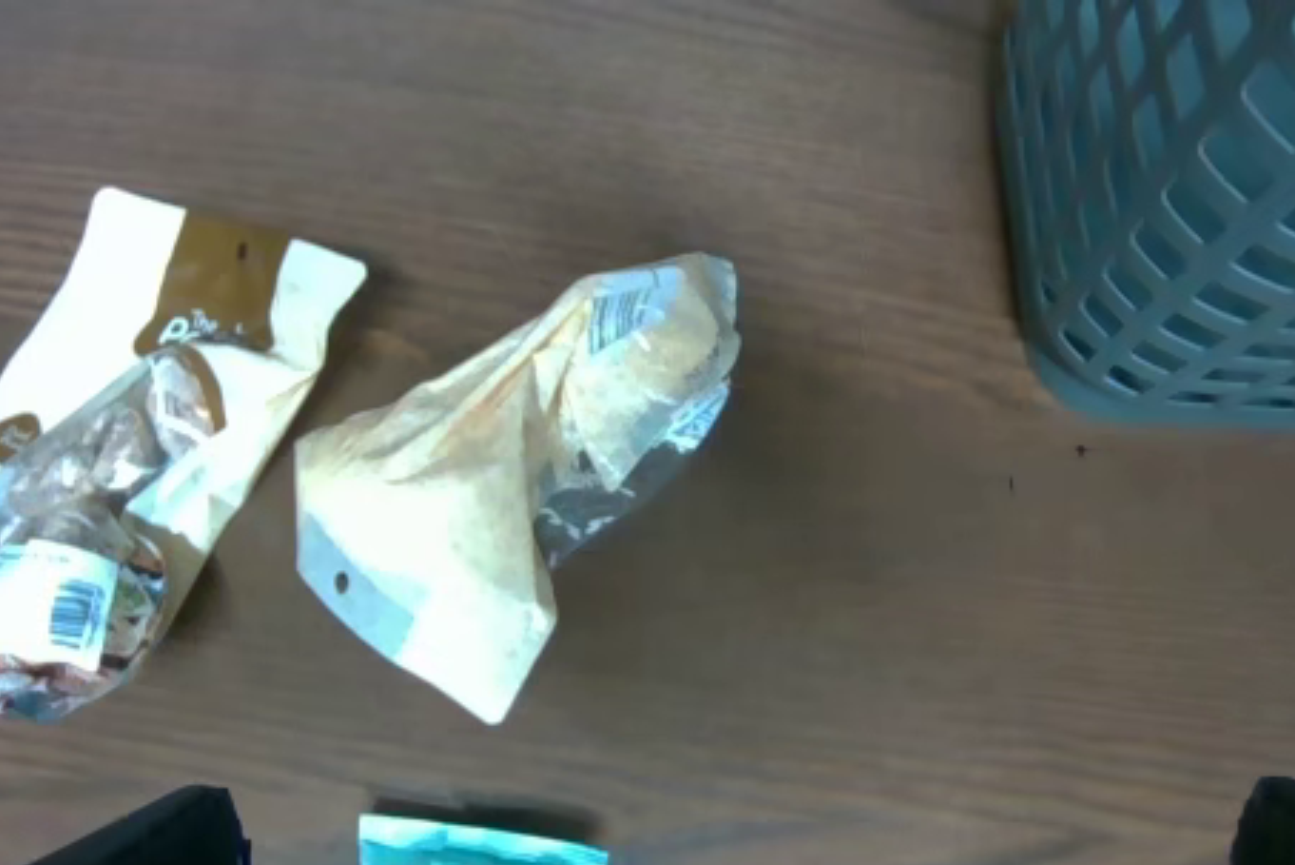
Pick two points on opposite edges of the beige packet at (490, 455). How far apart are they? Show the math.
Physical size ≈ 17.0 cm
Endpoints: (361, 635), (623, 271)
Apparent size = √((623 - 361)² + (635 - 271)²) = 448 px
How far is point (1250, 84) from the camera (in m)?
0.237
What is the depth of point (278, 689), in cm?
34.6
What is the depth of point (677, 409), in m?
0.377
